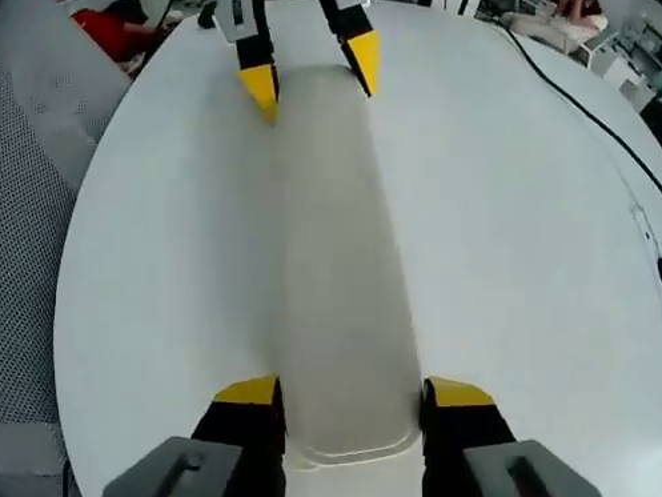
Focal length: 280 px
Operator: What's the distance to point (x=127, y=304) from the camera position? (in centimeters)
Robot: Around 13.3cm.
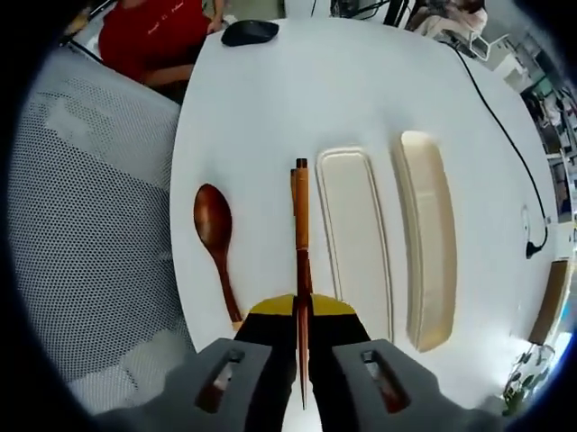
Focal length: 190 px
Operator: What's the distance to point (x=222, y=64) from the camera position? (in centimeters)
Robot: Around 21.0cm.
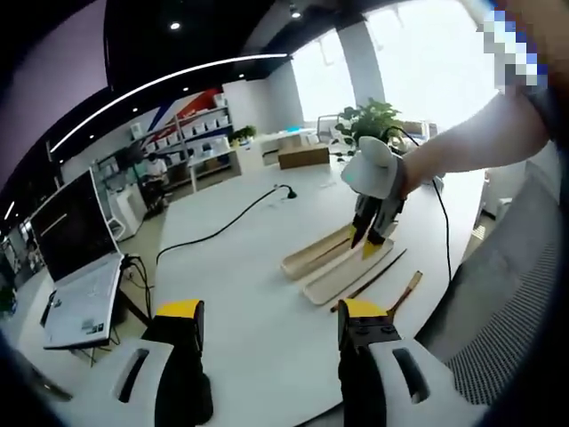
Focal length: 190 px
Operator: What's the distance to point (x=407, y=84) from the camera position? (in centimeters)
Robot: Around 157.9cm.
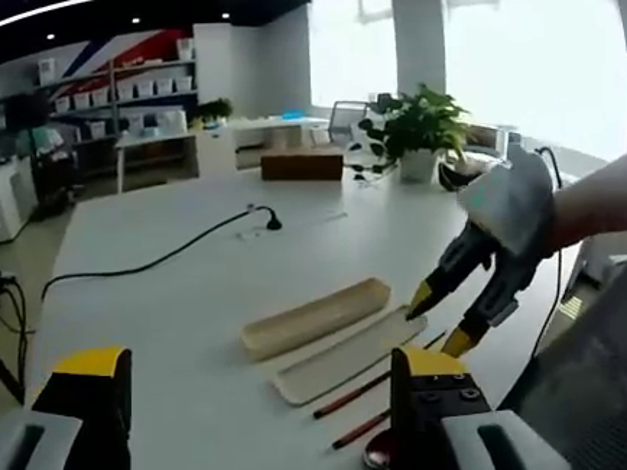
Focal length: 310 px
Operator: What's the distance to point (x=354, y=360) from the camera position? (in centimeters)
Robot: Around 37.0cm.
